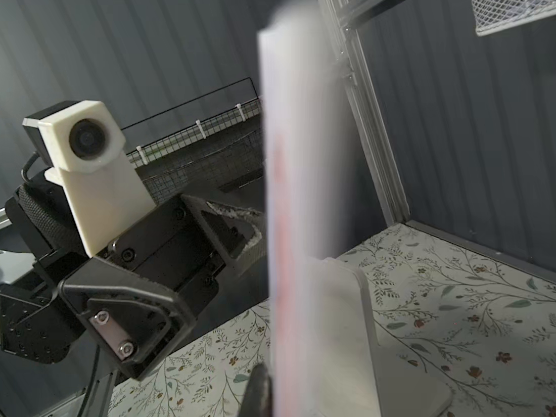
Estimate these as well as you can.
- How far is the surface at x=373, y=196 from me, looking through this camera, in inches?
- 33in
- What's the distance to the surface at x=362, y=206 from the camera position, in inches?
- 33in
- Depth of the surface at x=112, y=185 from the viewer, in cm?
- 21cm
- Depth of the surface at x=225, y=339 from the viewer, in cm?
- 68cm
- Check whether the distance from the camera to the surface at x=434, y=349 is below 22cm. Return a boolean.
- false
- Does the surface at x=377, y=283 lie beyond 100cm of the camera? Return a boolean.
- false
